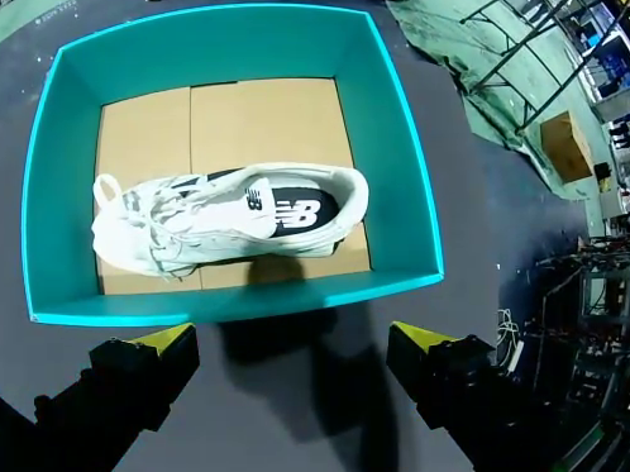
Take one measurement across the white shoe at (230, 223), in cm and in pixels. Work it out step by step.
Actual size ~ 7.5 cm
Endpoints: (227, 172), (233, 259)
Apparent size = sqrt((233 - 227)**2 + (259 - 172)**2) = 87 px
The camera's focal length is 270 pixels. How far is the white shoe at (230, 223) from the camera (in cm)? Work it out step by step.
Depth = focal length * actual size / apparent size = 270 * 7.5 / 87 = 23.3 cm
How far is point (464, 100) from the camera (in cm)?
140.5
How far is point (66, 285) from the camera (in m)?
0.20
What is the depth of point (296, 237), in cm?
22.0
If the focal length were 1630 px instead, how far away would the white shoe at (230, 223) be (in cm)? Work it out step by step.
Depth = focal length * actual size / apparent size = 1630 * 7.5 / 87 = 140.5 cm
